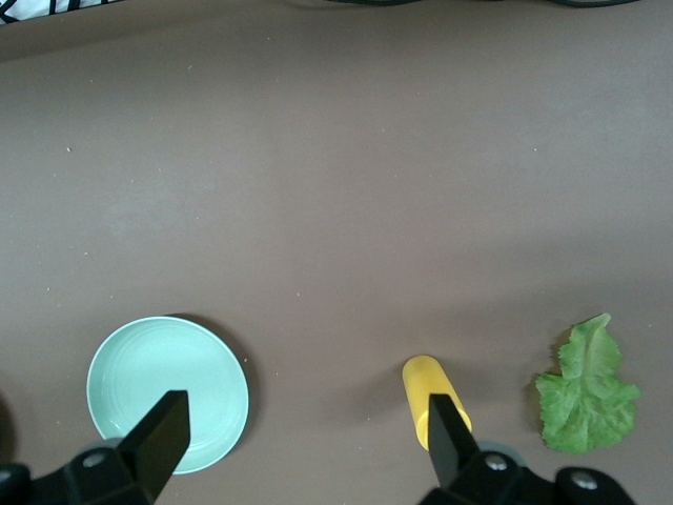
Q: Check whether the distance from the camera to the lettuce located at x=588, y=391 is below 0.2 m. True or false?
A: false
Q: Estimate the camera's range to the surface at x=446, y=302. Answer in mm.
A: 479 mm
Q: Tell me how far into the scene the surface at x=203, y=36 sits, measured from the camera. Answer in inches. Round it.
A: 18 in
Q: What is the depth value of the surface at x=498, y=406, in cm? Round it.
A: 49 cm
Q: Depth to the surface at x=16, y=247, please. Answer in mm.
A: 503 mm
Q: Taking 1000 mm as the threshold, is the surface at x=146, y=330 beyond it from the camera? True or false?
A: false
